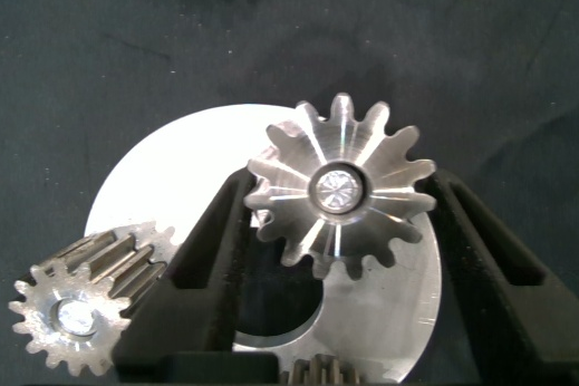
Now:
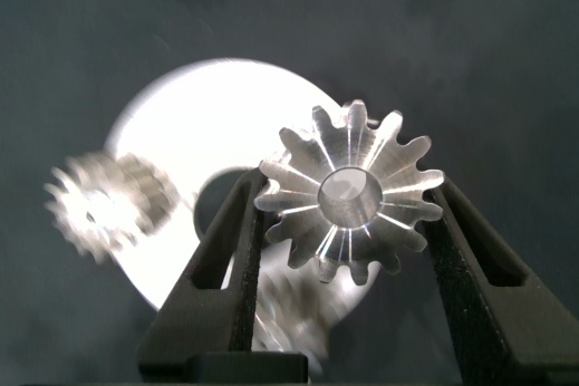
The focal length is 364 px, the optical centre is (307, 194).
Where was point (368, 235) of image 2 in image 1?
moved
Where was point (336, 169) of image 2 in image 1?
moved
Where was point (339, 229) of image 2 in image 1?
moved
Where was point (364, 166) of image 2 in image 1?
moved
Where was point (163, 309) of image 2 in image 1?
on the gripper
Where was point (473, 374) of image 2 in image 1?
on the gripper
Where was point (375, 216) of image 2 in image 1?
moved
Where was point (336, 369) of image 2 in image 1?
out of view
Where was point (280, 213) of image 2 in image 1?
moved
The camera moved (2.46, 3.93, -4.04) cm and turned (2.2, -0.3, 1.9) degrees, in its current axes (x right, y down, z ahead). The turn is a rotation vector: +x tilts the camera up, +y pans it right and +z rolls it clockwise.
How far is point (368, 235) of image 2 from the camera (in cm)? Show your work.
Match in image 1: it moved, so can't triangulate
Depth ~ 9.4 cm
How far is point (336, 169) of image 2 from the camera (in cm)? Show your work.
Match in image 1: it moved, so can't triangulate
Depth ~ 9.3 cm
